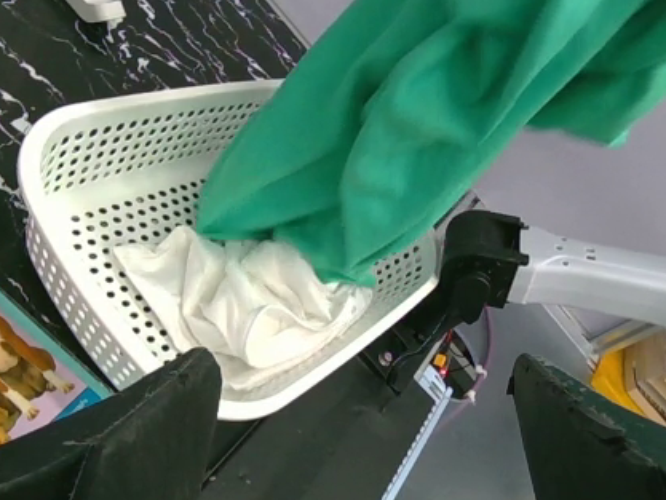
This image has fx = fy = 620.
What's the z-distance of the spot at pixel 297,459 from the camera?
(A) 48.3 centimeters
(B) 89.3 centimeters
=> A
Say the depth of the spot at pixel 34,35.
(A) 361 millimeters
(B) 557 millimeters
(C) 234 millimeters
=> B
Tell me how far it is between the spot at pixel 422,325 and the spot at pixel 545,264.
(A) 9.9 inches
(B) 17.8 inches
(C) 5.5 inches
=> C
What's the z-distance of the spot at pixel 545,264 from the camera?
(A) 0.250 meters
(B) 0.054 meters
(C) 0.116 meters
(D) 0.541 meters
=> D
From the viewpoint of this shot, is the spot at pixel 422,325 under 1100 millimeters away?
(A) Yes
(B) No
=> A
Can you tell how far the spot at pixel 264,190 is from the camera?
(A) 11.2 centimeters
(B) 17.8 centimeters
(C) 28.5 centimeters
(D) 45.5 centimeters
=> D
